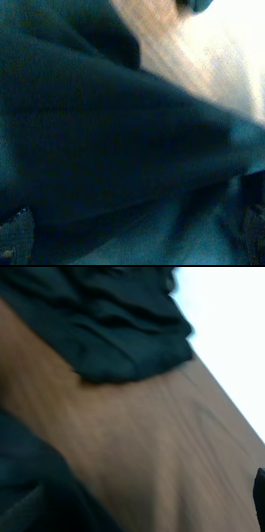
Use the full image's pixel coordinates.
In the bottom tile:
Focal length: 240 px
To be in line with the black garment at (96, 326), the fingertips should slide 6cm to the left.
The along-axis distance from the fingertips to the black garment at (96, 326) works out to 16cm.
